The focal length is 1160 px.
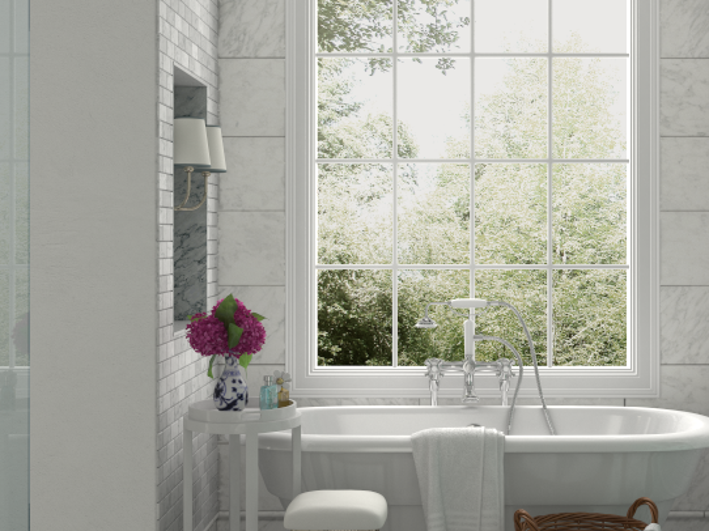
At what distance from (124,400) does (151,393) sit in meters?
0.10

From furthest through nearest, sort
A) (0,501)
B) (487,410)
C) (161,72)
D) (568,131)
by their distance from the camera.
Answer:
(568,131) → (487,410) → (161,72) → (0,501)

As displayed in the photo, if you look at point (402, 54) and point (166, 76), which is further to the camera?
point (402, 54)

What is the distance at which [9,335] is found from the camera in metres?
3.18

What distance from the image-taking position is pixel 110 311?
14.9 ft

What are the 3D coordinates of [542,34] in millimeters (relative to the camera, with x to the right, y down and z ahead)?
(1741, -2143, 10616)

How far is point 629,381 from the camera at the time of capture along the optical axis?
5602mm

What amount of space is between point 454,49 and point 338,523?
7.25 meters

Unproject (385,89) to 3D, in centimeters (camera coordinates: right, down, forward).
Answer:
(29, -163, 1073)

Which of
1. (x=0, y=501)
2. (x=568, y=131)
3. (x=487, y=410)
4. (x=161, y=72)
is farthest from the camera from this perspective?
(x=568, y=131)

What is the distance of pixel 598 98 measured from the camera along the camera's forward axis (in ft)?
34.8

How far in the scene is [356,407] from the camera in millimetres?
5425

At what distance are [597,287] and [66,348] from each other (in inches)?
274

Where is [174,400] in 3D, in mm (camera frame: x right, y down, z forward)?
(-729, 550, 4801)

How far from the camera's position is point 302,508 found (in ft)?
13.7

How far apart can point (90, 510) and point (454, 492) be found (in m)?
1.40

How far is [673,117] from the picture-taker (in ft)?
18.2

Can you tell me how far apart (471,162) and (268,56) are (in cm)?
112

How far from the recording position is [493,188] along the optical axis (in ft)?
35.1

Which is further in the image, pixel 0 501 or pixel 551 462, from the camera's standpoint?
pixel 551 462

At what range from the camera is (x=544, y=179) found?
10.7 metres

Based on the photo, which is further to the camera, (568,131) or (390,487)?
(568,131)

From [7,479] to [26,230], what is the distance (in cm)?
68
